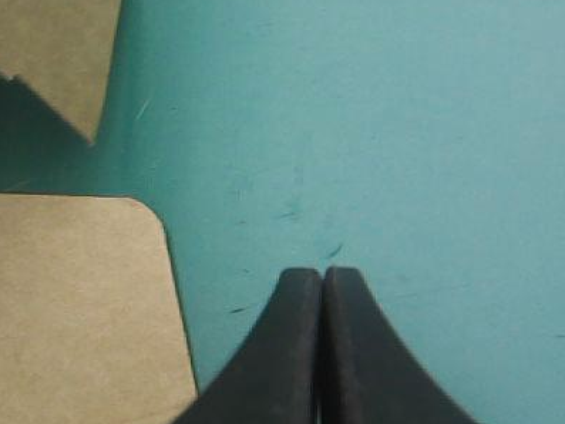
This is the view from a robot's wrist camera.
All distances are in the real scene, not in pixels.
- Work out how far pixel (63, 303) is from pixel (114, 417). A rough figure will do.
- About 5 centimeters apart.
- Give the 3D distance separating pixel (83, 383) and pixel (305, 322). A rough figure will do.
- Around 19 centimeters, point to point.
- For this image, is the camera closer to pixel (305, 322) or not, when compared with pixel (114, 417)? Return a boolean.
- true
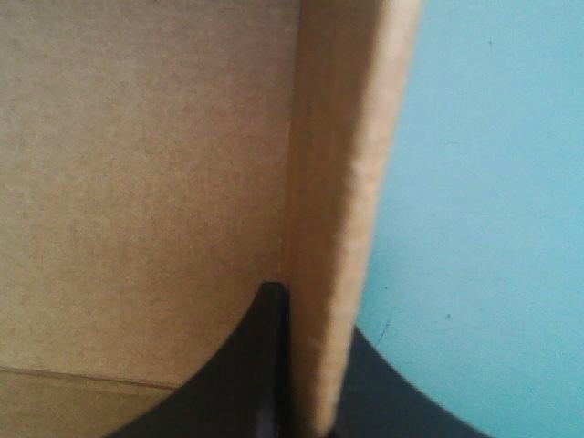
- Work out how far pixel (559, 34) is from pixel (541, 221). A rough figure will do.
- About 11 centimeters apart.
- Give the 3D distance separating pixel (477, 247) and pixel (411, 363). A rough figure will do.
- Around 8 centimeters, point to point.
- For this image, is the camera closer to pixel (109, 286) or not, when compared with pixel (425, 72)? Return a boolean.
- true
